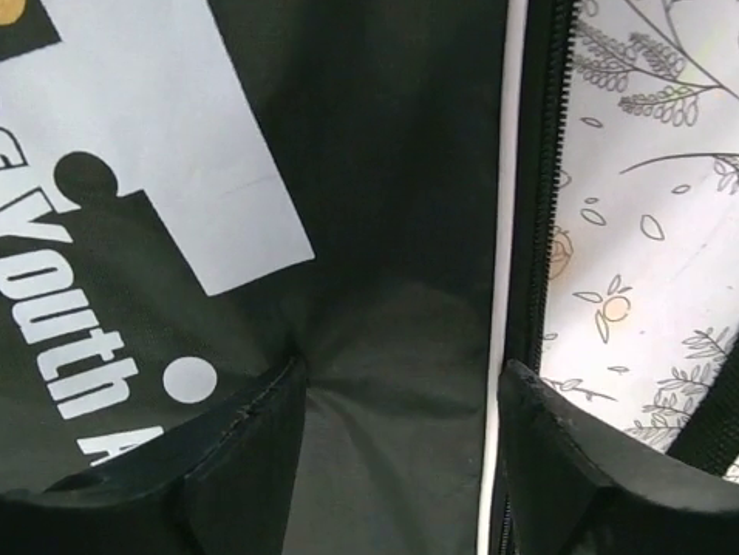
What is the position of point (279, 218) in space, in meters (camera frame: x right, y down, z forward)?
(-0.019, -0.012, 0.128)

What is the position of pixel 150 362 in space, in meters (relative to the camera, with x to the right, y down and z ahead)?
(-0.050, 0.019, 0.140)

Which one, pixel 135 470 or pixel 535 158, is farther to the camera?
pixel 535 158

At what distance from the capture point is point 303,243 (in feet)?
0.431

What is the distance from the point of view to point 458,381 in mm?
148

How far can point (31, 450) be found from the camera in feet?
0.479

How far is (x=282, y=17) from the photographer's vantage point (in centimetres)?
11.0

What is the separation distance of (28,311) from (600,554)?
120mm

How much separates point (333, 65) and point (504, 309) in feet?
0.221

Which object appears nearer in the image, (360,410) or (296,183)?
(296,183)

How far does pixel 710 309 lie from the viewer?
15.8 centimetres

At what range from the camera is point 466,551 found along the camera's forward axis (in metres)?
0.178

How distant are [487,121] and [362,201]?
3.1 cm

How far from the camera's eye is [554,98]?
0.124 metres

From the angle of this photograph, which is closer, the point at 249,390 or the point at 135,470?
the point at 135,470

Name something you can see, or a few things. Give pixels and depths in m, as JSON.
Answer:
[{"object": "racket cover", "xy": [374, 197], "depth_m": 0.127}]

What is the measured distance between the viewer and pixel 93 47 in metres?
0.110

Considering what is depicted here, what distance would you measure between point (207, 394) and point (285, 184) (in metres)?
0.056
